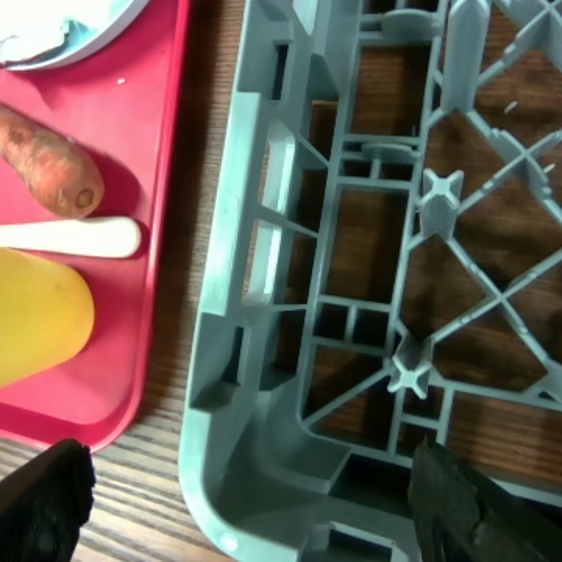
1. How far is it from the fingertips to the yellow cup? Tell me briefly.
Close to 158 mm.
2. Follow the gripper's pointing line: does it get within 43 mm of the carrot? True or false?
False
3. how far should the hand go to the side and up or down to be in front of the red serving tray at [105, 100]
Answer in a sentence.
Slide 81 mm left and 45 mm up.
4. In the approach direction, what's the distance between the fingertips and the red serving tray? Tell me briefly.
226 mm in the pointing direction.
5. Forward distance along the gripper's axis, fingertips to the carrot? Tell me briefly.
181 mm.
